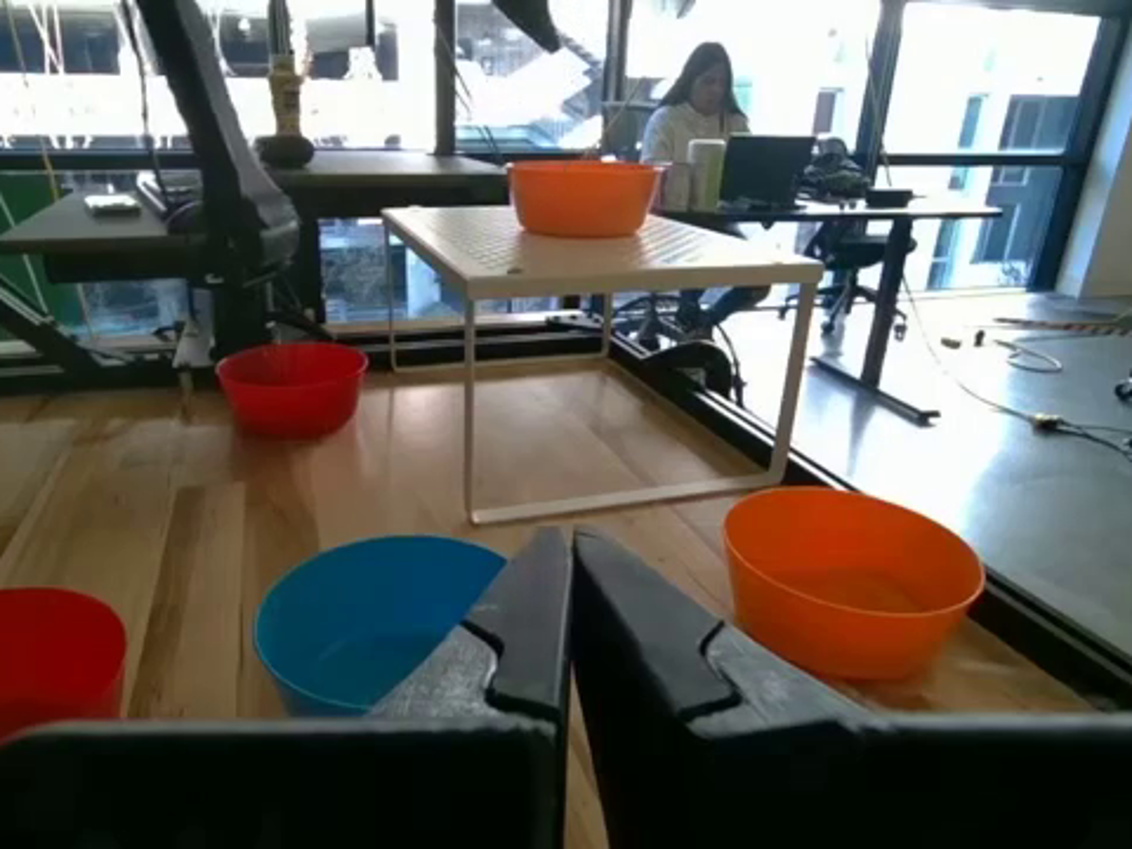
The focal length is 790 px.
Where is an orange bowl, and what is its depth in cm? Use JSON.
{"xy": [857, 581], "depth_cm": 41.7}
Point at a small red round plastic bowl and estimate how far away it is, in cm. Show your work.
Location: (312, 404)
Opposite edges: (222, 390), (359, 390)
Apparent size = 359 - 222 = 137 px
Physical size ≈ 10.4 cm
Distance from the camera = focal length · physical size / apparent size = 790 · 10.4 / 137 = 60.0 cm
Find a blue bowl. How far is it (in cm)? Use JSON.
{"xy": [364, 609], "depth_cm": 37.3}
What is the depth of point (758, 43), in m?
3.441
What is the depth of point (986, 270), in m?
4.112
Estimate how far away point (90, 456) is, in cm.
56.9
